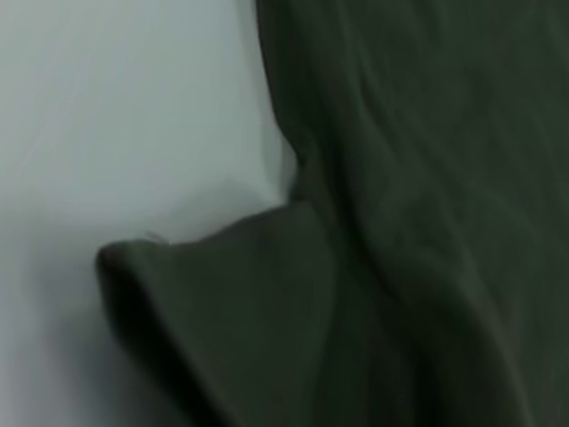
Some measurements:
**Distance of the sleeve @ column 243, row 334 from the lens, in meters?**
Around 0.245 meters.

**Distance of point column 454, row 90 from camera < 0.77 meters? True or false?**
True

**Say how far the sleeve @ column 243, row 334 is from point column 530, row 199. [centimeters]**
About 15.5 centimeters, straight-line.

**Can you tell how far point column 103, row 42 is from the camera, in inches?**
Its depth is about 10.0 inches.

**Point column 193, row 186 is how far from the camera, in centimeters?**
It's roughly 25.5 centimeters from the lens.

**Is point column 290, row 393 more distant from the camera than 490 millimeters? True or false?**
False

